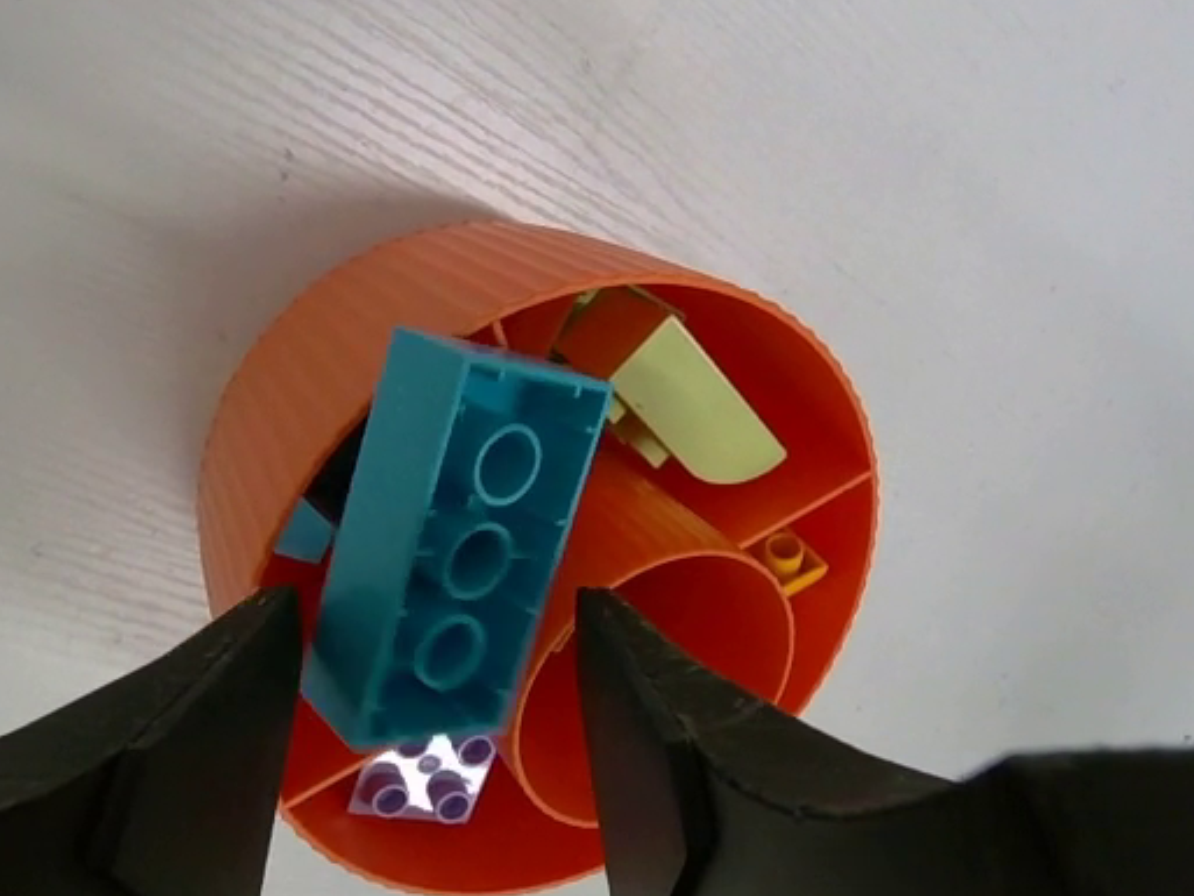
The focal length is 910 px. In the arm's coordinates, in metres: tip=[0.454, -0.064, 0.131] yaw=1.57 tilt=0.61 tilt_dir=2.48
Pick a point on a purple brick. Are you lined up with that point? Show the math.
Purple brick: at (427, 778)
Spot straight below the gripper: (431, 605)
Gap right in the image ~ 0.012 m
Gap up in the image ~ -0.071 m
Image right, in the arm's axes = (cos(yaw), sin(yaw)) = (cos(1.57), sin(1.57)) = (0.001, 1.000)
Image up, in the arm's axes = (-sin(yaw), cos(yaw)) = (-1.000, 0.001)
Move = gap right * image right + gap up * image up = 0.012 * (0.001, 1.000) + (-0.071) * (-1.000, 0.001) = (0.071, 0.012) m
Goal = tip + move = (0.454, -0.064) + (0.071, 0.012) = (0.525, -0.052) m
Distance to move = sqrt(0.071**2 + 0.012**2) = 0.072 m
Lined up (within 0.02 m)? 0.072 >= 0.02, so no
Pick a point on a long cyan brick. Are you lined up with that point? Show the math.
Long cyan brick: at (462, 543)
Spot straight below the gripper: (431, 605)
Gap right in the image ~ 0.000 m
Gap up in the image ~ 0.017 m
Image right, in the arm's axes = (cos(yaw), sin(yaw)) = (cos(1.57), sin(1.57)) = (0.001, 1.000)
Image up, in the arm's axes = (-sin(yaw), cos(yaw)) = (-1.000, 0.001)
Move = gap right * image right + gap up * image up = 0.000 * (0.001, 1.000) + 0.017 * (-1.000, 0.001) = (-0.017, 0.000) m
Goal = tip + move = (0.454, -0.064) + (-0.017, 0.000) = (0.437, -0.064) m
Distance to move = sqrt((-0.017)**2 + 0.000**2) = 0.017 m
Lined up (within 0.02 m)? 0.017 < 0.02, so yes
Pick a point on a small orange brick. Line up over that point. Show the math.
Small orange brick: at (790, 557)
Spot straight below the gripper: (431, 605)
Gap right in the image ~ 0.104 m
Gap up in the image ~ -0.027 m, after correcting for the viewing angle (in raw pixels, the point is above the landing spot)
Image right, in the arm's axes = (cos(yaw), sin(yaw)) = (cos(1.57), sin(1.57)) = (0.001, 1.000)
Image up, in the arm's axes = (-sin(yaw), cos(yaw)) = (-1.000, 0.001)
Move = gap right * image right + gap up * image up = 0.104 * (0.001, 1.000) + (-0.027) * (-1.000, 0.001) = (0.027, 0.104) m
Goal = tip + move = (0.454, -0.064) + (0.027, 0.104) = (0.481, 0.040) m
Distance to move = sqrt(0.027**2 + 0.104**2) = 0.107 m
Already lined up (within 0.02 m)? 0.107 >= 0.02, so no
